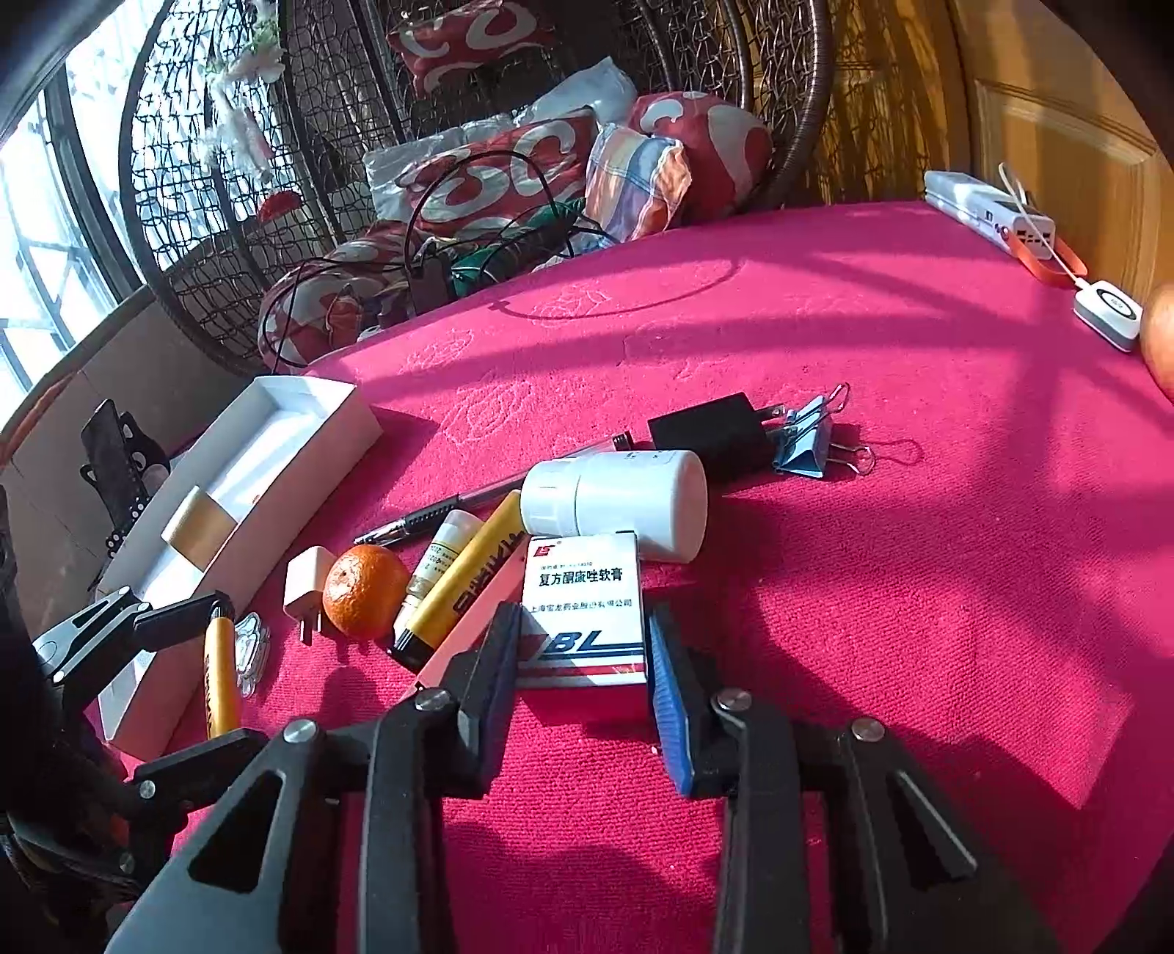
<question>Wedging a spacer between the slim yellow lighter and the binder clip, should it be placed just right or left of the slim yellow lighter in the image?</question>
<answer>right</answer>
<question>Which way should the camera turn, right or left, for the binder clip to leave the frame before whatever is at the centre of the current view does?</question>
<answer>left</answer>
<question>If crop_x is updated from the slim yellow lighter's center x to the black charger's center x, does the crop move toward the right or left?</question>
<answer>right</answer>
